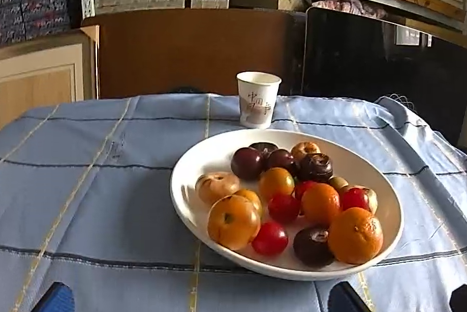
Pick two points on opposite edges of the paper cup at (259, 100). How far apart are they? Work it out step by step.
Real size ~ 6.0 cm
Edges: (239, 97), (275, 103)
Apparent size = sqrt((275 - 239)**2 + (103 - 97)**2) = 36 px
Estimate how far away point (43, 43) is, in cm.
112.0
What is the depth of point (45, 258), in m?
0.283
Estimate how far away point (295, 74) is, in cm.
124.5
